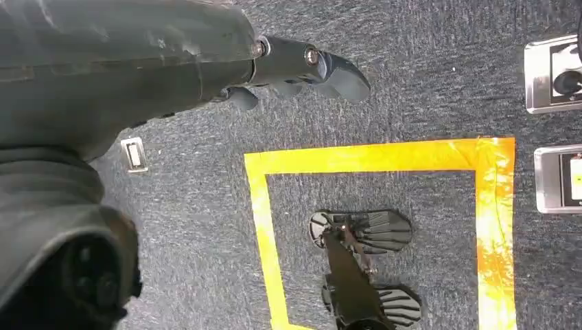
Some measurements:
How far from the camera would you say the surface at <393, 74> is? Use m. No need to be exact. 0.56 m
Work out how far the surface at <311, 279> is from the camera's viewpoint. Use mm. 747 mm
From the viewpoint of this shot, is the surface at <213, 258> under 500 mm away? Nope
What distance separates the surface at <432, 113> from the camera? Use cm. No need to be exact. 54 cm
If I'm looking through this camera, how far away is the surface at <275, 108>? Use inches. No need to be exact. 27 in
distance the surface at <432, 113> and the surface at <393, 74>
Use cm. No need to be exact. 10 cm
